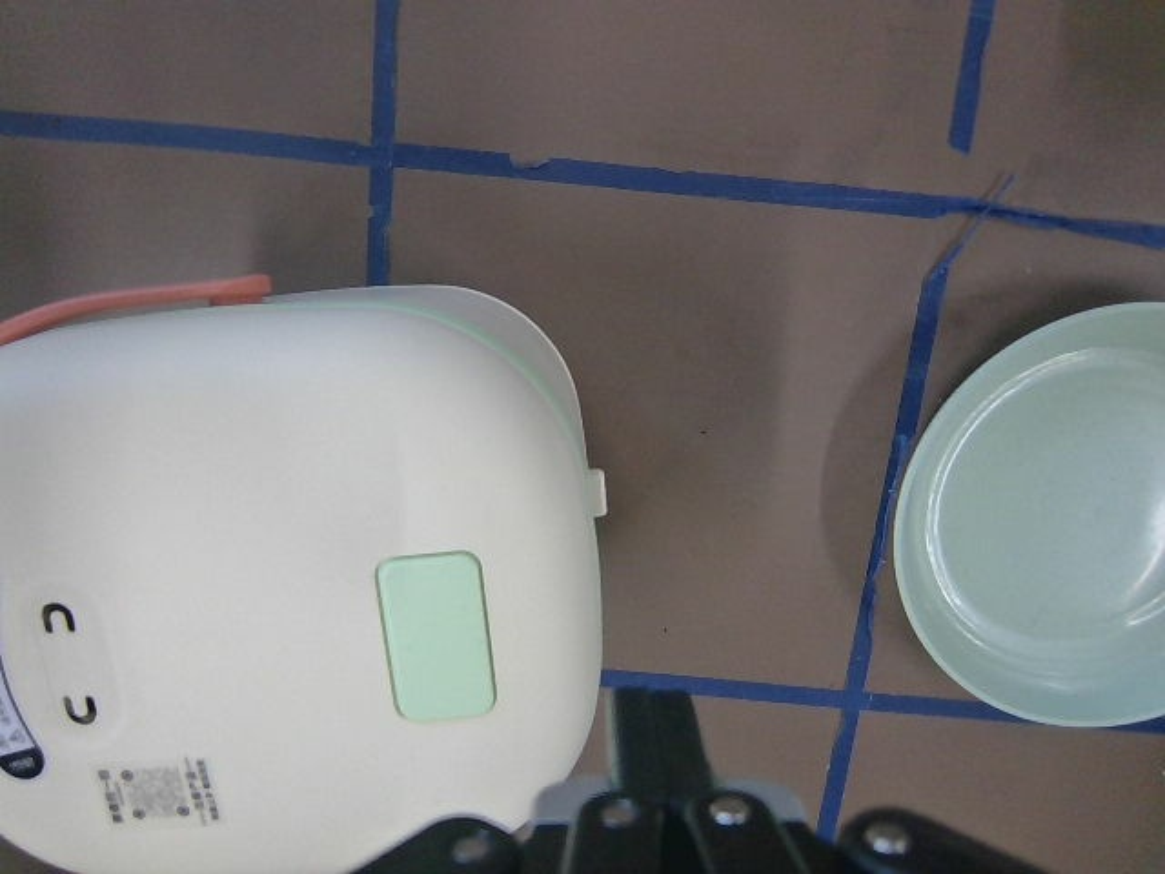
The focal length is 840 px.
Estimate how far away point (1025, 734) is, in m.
0.426
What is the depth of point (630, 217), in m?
0.366
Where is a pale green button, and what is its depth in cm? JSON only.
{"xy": [430, 592], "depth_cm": 20.8}
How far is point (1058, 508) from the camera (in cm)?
39.0
